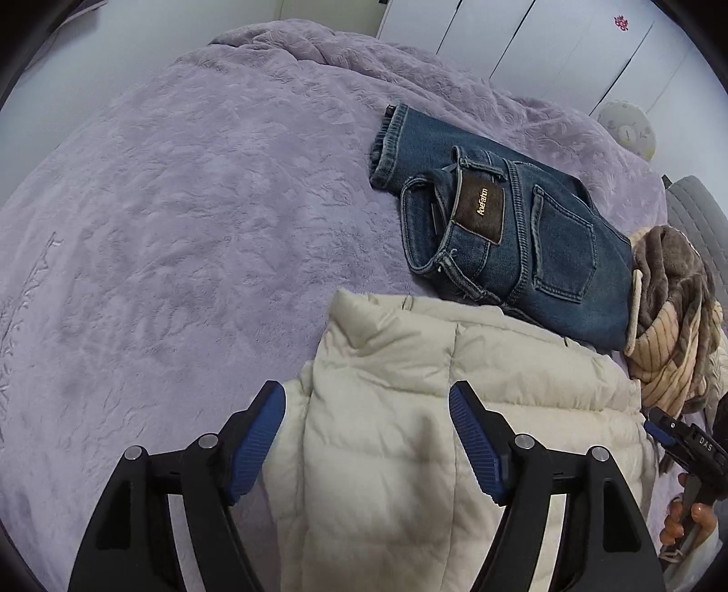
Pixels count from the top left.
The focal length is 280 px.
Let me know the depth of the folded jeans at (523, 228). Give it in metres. approx. 0.236 m
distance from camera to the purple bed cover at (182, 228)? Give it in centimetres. approx. 19.0 cm
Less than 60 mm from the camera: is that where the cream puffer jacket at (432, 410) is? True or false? false
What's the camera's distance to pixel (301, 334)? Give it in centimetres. approx. 18.6 cm
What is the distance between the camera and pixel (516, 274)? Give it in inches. approx. 8.8 in
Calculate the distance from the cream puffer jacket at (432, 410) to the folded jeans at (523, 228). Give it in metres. approx. 0.204 m
